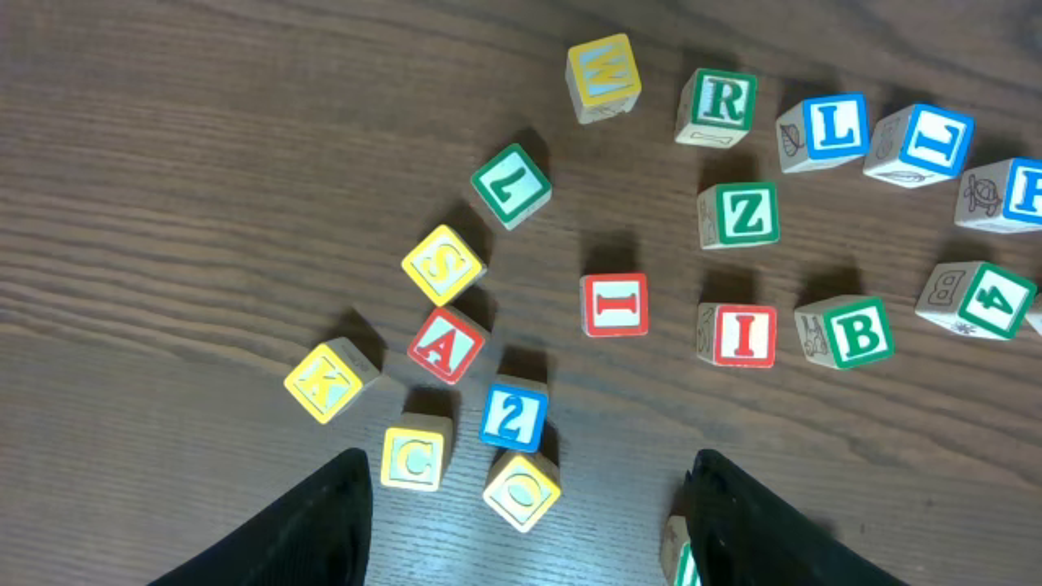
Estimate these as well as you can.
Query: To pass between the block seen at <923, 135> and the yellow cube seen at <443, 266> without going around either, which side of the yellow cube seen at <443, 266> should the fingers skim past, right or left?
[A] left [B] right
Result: [B]
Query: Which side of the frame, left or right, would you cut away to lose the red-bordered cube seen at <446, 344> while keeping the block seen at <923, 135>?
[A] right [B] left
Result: [B]
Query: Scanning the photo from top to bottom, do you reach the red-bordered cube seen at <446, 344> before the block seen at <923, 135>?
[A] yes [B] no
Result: [B]
